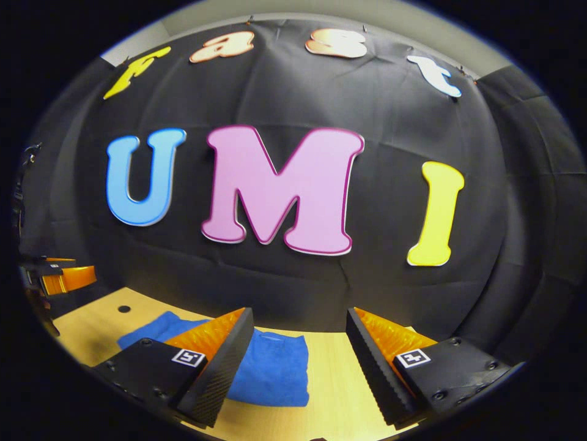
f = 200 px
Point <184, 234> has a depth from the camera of 18 inches.
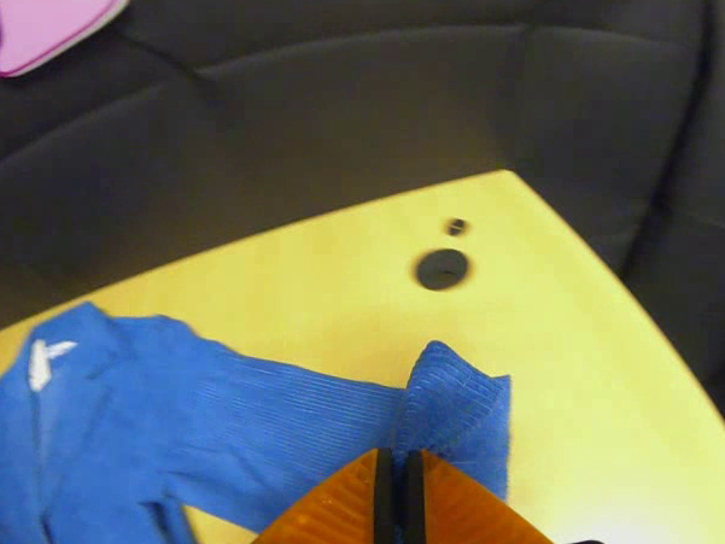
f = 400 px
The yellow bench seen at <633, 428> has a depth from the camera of 7 inches.
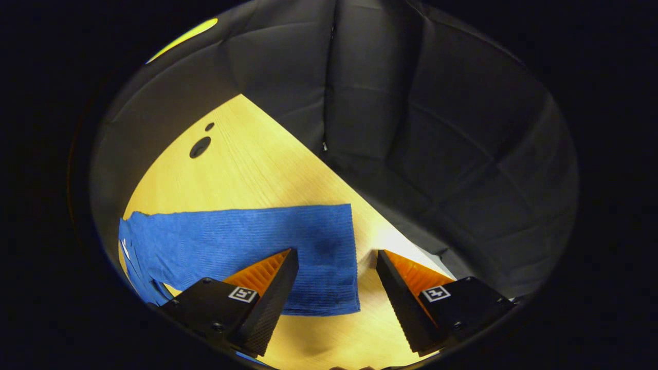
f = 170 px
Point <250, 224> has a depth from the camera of 6 inches.
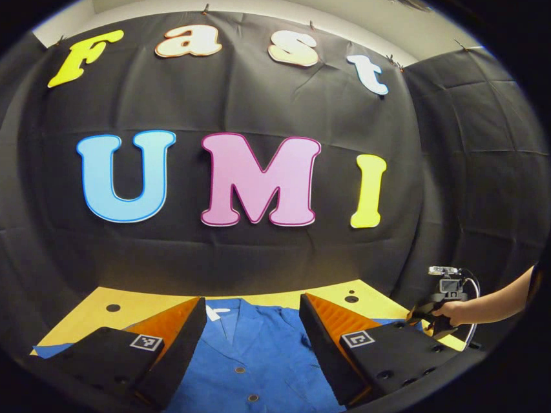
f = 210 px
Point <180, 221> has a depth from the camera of 22 inches.
